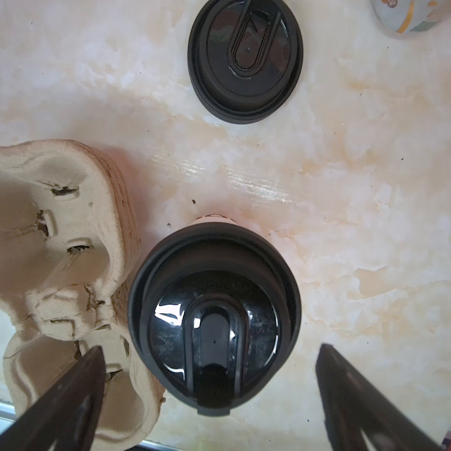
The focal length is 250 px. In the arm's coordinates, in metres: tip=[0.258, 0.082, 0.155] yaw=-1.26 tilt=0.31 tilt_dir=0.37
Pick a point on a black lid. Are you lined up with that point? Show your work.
Black lid: at (215, 306)
Where the gripper would land: (207, 327)
Offset right in the picture: about 0.003 m
Offset up in the picture: about 0.010 m
Picture right, in the arm's axes = (cos(yaw), sin(yaw)) = (cos(-1.26), sin(-1.26)) = (0.306, -0.952)
Picture up, in the arm's axes = (-sin(yaw), cos(yaw)) = (0.952, 0.306)
Move = offset right * picture right + offset up * picture up = 0.003 * (0.306, -0.952) + 0.010 * (0.952, 0.306) = (0.010, 0.000) m
Goal = tip + move = (0.258, 0.082) + (0.010, 0.000) = (0.268, 0.082) m
Distance to move = sqrt(0.010^2 + 0.000^2) = 0.010 m
Lined up (within 0.02 m)? 0.010 < 0.02, so yes
